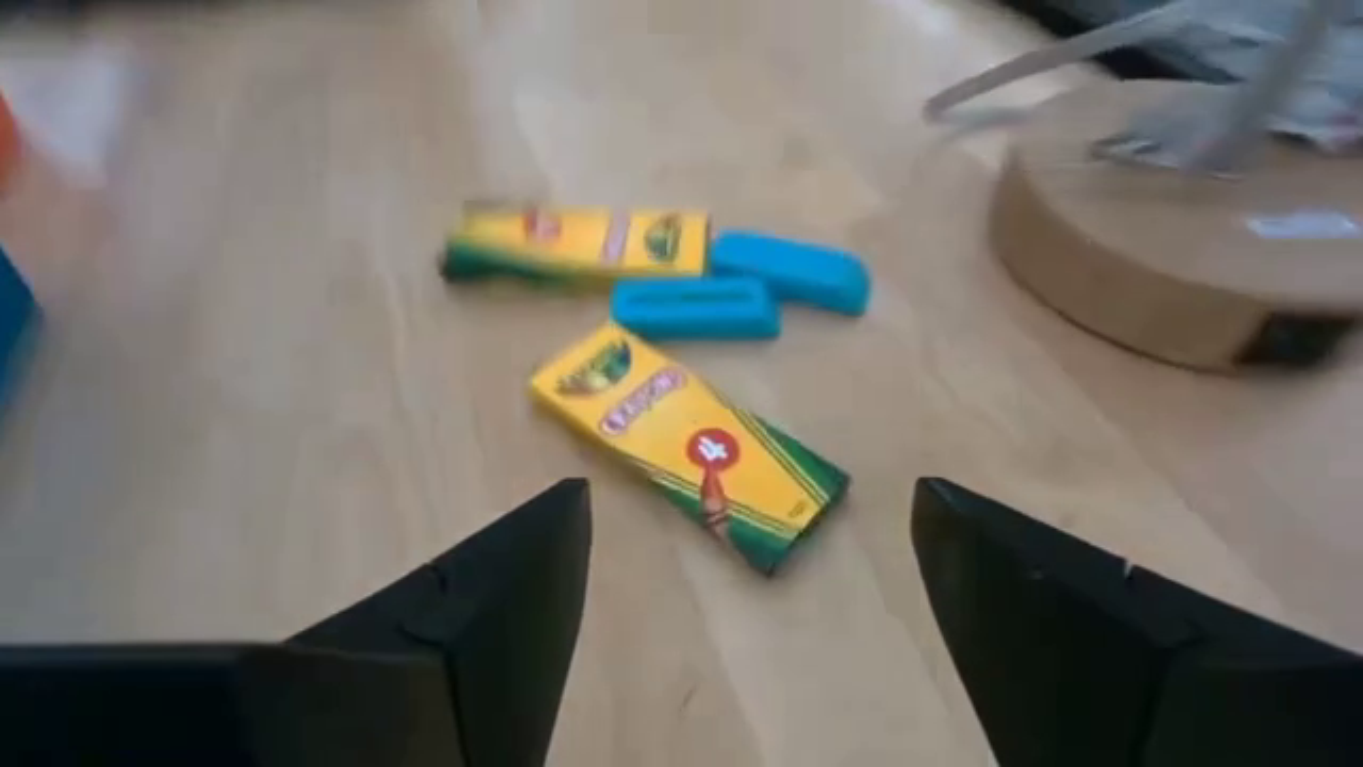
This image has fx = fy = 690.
Which object, the blue eraser seen at (812, 273) or the yellow crayon box seen at (750, 482), has more distance to the camera?
the blue eraser
